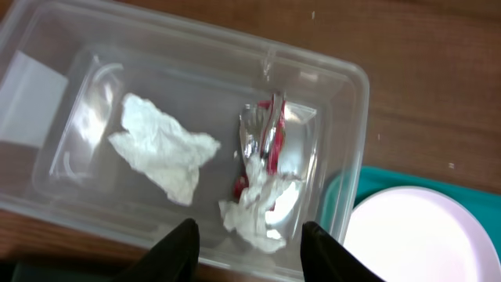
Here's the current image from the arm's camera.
- Sliding the teal tray seen at (x=378, y=179) straight sideways out of the frame, which way is the shorter trip, left or right?
- right
- Is the gripper's horizontal pixel coordinate larger or smaller than the white tissue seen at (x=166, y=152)'s, when x is measured from the right edge of the camera image?
- smaller
- If the gripper and the white tissue were listed in the camera's left-to-right order, would the white tissue come first?
- yes
